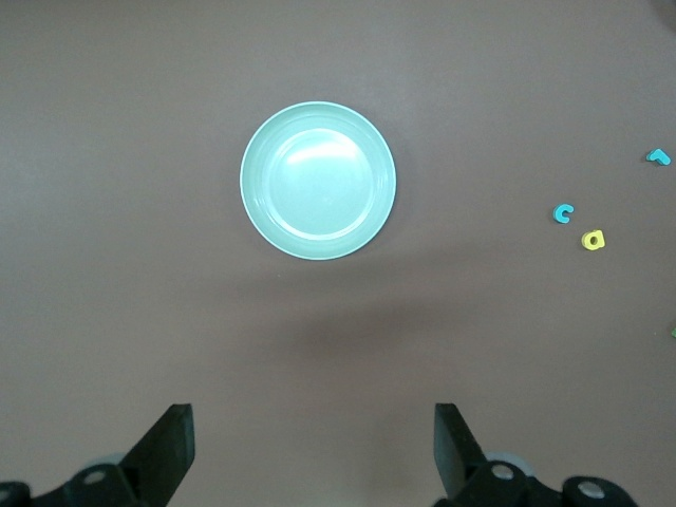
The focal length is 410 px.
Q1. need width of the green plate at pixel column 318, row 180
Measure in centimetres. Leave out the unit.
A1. 20

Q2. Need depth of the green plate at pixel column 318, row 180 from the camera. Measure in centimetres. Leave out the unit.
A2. 54

